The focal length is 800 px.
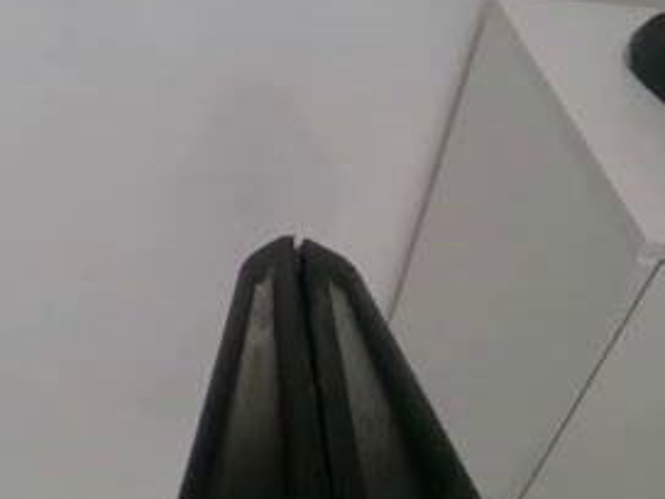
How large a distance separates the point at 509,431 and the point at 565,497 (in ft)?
0.124

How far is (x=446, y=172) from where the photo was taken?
0.503m

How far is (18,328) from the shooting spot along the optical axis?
0.567 m

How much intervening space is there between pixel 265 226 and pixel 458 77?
0.155 meters

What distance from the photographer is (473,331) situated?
0.440 metres

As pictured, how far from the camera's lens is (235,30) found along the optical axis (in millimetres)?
459

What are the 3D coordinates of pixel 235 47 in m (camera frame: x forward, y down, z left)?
(0.464, -0.117, 0.058)

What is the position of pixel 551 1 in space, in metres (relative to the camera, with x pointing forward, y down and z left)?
(0.455, -0.133, -0.115)

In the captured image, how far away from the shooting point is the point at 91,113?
0.475 metres

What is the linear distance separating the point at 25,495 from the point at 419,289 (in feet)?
1.363

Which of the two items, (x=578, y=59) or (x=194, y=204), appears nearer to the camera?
(x=578, y=59)

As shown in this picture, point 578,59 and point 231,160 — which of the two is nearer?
point 578,59

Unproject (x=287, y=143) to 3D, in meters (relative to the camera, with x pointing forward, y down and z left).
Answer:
(0.504, -0.067, 0.031)

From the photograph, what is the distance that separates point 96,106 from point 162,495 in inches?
15.46

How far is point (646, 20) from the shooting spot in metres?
0.419

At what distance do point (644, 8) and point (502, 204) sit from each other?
148mm

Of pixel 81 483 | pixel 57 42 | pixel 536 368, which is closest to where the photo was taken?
pixel 536 368

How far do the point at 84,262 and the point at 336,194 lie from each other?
180mm

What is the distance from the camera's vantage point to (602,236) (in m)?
0.311

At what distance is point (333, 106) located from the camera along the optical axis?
1.621ft

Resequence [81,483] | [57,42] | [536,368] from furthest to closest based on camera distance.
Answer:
[81,483] > [57,42] > [536,368]

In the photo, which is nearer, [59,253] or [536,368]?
[536,368]

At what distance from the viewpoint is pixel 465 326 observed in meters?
0.453
